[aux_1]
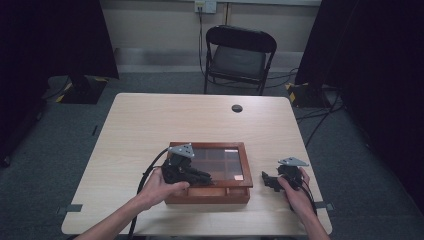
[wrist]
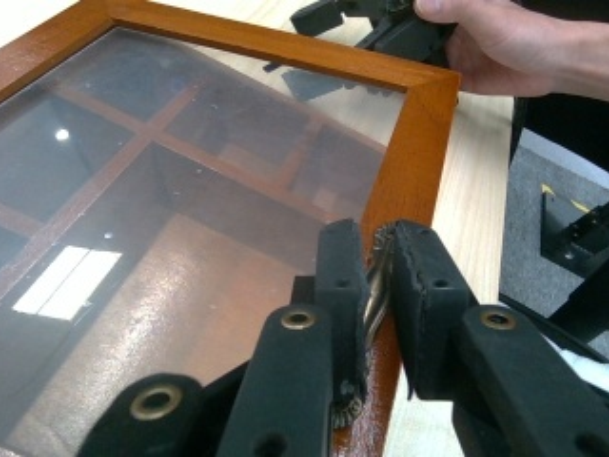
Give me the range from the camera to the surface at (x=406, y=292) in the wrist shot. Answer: 8.7 cm.
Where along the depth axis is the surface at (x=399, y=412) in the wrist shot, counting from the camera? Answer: 21.0 cm.
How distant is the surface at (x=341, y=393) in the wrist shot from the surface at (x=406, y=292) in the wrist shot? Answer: 2.5 cm.
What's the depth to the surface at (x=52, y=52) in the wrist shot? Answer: 21.7 cm.
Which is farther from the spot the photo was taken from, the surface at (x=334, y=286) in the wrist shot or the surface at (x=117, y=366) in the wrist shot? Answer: The surface at (x=117, y=366) in the wrist shot.
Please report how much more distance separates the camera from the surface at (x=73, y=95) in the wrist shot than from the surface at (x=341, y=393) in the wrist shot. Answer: 12.3 cm.
